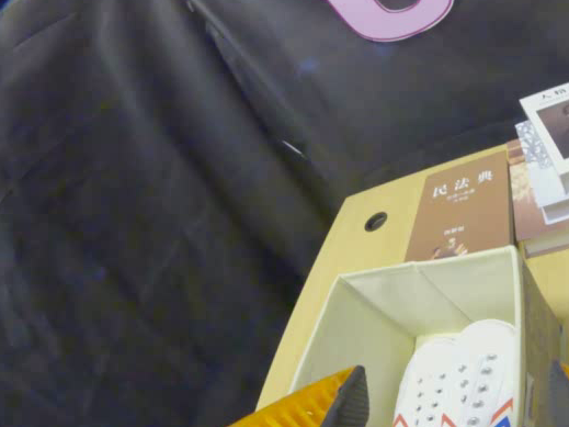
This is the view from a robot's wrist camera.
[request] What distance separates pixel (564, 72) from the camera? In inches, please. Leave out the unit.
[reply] 21.7
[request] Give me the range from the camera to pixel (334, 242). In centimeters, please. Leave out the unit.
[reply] 77.8
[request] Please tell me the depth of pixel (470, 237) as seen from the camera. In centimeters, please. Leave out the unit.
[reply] 43.8
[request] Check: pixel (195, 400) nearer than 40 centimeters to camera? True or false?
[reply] False
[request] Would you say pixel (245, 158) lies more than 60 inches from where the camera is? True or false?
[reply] False
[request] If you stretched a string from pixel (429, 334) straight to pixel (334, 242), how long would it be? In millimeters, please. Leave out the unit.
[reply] 406
